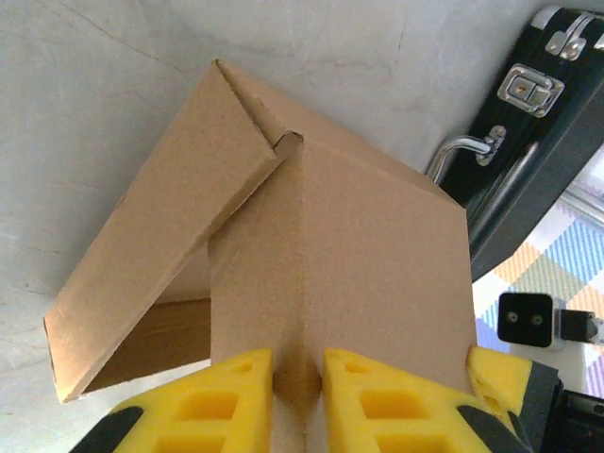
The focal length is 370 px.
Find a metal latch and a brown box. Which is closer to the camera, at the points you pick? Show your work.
Metal latch: pixel (527, 89), depth ≈ 27.2 cm
Brown box: pixel (344, 252), depth ≈ 11.3 cm
Depths: 11.3 < 27.2
Closer: brown box
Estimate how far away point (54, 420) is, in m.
0.226
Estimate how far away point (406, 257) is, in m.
0.152
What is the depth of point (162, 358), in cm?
19.4
